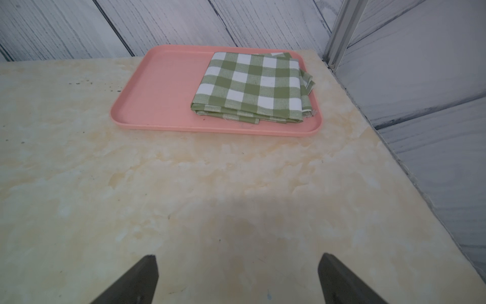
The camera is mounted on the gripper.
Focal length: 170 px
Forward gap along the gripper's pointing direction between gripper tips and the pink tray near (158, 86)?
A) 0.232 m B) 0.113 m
A
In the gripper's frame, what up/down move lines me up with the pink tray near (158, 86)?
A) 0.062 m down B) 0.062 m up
B
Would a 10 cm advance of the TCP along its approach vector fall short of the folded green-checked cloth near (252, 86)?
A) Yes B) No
A
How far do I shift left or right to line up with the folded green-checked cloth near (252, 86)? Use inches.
0.7 in to the right
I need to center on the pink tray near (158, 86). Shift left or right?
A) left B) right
A
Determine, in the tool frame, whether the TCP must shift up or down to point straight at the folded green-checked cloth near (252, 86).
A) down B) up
B
